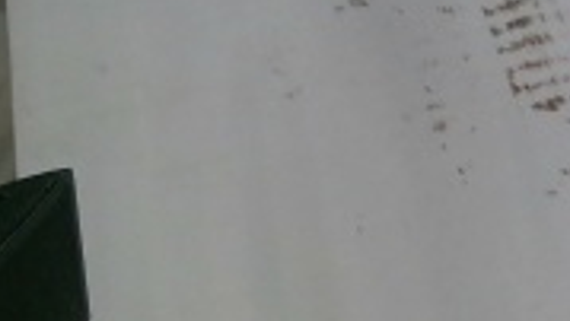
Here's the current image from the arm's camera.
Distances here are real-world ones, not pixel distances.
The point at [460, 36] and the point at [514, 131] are five centimetres apart.
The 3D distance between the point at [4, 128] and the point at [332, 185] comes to twenty-seven centimetres.
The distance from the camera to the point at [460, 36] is thirty-three centimetres.
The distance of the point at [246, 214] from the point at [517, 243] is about twelve centimetres.
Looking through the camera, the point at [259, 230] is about twenty-nine centimetres away.
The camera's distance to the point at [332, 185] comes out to thirty centimetres.
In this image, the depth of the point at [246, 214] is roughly thirty centimetres.
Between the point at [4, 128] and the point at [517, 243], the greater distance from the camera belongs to the point at [4, 128].
